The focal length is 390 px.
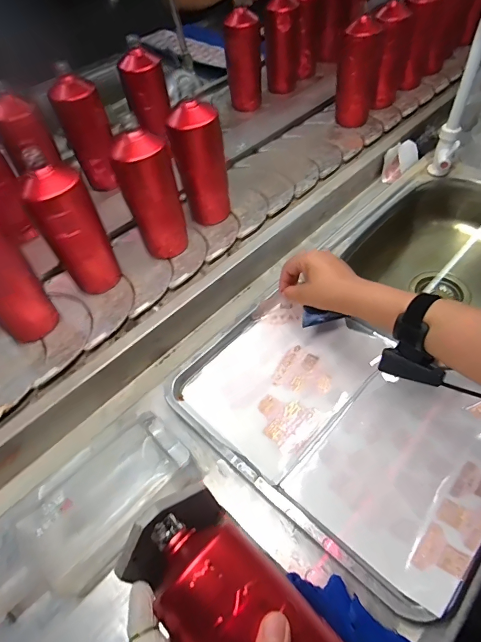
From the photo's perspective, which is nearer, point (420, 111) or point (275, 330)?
point (275, 330)

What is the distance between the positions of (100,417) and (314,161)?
2.040ft

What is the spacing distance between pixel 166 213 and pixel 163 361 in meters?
0.224

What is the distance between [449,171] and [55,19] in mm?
2265

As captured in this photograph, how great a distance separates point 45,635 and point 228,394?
29.8 centimetres

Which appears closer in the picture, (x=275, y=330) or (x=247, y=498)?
(x=247, y=498)

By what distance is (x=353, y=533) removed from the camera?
0.383 metres

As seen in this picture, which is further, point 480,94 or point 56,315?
point 480,94

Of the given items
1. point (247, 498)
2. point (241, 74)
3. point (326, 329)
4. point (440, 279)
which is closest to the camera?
point (247, 498)

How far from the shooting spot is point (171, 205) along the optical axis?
0.598 m

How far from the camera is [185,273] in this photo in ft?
2.058

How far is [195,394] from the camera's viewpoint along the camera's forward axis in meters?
0.512

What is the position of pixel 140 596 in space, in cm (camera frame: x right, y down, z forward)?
(-7.2, 19.9, 28.3)

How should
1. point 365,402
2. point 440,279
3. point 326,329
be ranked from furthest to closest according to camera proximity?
point 440,279, point 326,329, point 365,402

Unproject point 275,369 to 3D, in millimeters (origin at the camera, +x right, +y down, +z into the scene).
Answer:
(48, 66, 526)

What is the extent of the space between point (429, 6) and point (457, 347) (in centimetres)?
89.2

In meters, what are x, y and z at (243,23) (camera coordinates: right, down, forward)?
(0.007, -0.631, 0.837)

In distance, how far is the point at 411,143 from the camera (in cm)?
78.2

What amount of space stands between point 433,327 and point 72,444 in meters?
0.476

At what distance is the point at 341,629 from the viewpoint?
307 mm

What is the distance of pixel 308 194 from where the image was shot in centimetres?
73.8

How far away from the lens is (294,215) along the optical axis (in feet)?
2.267

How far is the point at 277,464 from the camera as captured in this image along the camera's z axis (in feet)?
1.454
